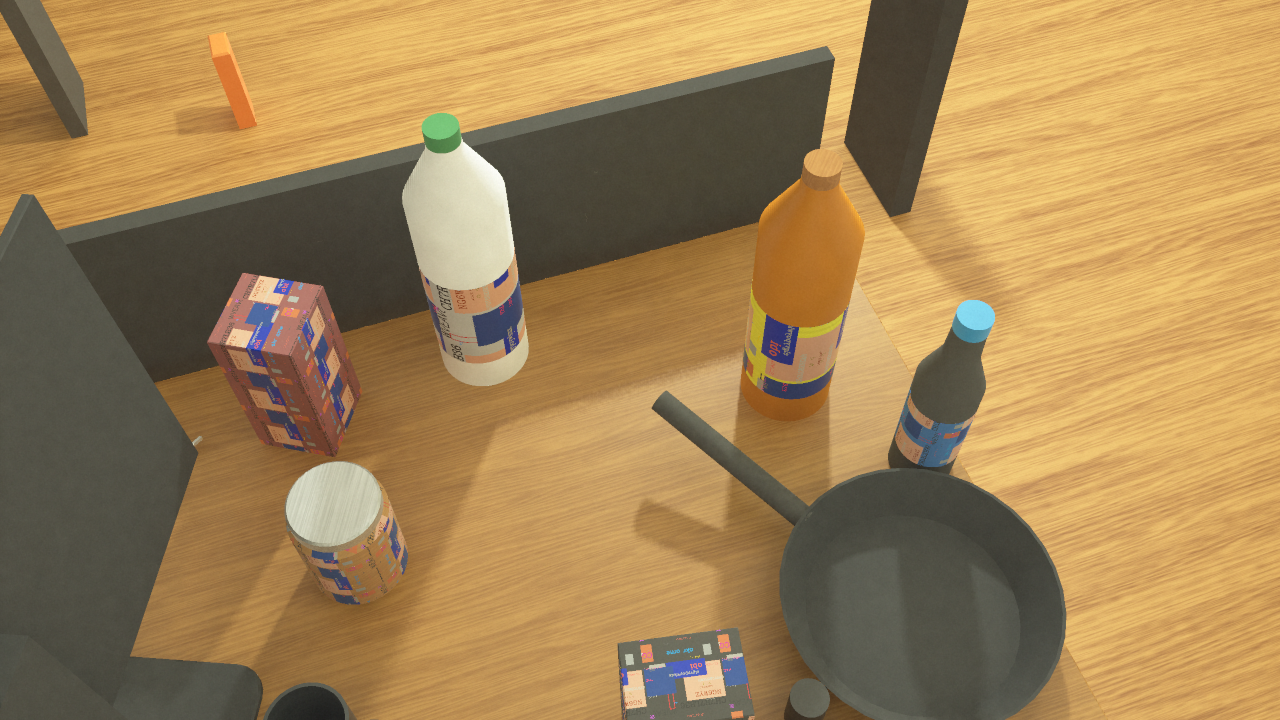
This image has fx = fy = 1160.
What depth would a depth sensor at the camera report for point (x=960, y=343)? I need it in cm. 92.7 centimetres
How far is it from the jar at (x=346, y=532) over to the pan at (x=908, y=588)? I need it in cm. 48.7 centimetres
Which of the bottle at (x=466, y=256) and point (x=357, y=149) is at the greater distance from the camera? Point (x=357, y=149)
